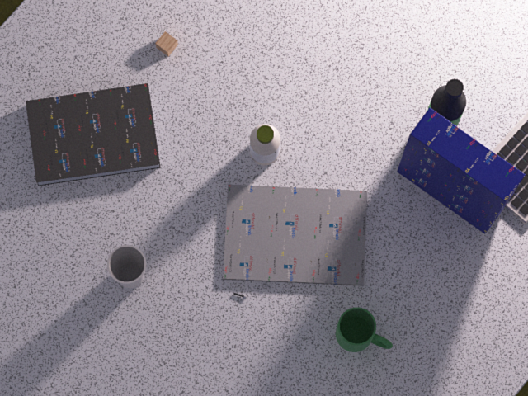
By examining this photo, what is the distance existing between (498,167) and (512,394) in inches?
17.50

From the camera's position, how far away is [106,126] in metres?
3.392

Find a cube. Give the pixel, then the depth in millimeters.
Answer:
(167, 44), 3425 millimeters

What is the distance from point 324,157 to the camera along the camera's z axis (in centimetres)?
341.3

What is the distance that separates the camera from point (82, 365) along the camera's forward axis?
10.937 ft

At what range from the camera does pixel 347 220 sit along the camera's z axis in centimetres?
337.9

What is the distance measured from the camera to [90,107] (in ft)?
11.151

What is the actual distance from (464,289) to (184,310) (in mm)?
493

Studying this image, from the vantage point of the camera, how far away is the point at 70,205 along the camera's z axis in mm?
3392

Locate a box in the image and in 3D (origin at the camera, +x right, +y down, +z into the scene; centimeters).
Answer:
(458, 171), at (31.8, -4.4, 313.7)

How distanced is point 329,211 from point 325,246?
0.063 metres

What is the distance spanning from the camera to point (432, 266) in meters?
3.374

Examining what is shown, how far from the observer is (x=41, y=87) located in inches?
135.27

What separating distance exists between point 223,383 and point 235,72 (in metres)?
0.560

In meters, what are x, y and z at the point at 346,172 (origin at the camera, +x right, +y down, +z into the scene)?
(0.146, -0.045, 3.408)

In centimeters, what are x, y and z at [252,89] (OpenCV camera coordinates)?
(-2.0, -19.4, 343.8)
